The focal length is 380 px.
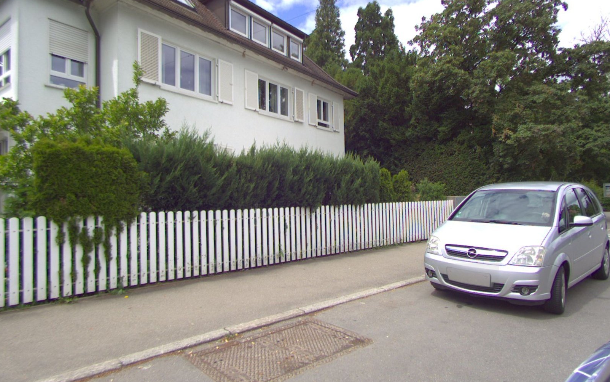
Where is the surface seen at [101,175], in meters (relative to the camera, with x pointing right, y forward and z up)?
(-2.78, 5.00, 0.20)

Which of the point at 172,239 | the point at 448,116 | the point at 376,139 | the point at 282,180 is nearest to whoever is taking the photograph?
the point at 172,239

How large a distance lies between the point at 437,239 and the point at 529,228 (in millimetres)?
1147

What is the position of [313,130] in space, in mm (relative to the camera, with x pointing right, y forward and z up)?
(391, 17704, 2742)

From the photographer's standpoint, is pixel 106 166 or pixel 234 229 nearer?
pixel 106 166

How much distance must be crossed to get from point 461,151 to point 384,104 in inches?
193

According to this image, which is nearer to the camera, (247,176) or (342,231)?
(247,176)

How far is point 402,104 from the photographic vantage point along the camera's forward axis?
20.5 meters

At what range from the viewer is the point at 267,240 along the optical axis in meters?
6.98

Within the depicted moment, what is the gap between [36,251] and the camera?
4570 millimetres

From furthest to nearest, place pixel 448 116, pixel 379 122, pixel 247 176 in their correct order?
pixel 379 122
pixel 448 116
pixel 247 176

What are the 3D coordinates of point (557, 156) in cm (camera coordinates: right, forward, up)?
(1198, 1866, 161)

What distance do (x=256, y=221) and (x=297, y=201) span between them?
101 centimetres

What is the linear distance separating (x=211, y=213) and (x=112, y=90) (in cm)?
625

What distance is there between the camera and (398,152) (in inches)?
841

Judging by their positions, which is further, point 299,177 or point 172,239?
point 299,177

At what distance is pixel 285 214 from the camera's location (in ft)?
23.9

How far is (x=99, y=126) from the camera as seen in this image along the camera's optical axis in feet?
24.7

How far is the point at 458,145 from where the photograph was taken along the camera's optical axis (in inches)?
739

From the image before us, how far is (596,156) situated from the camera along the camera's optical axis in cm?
2754

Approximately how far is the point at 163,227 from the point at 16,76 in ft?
21.4

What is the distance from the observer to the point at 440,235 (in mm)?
5530

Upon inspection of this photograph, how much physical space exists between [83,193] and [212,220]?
1.99m
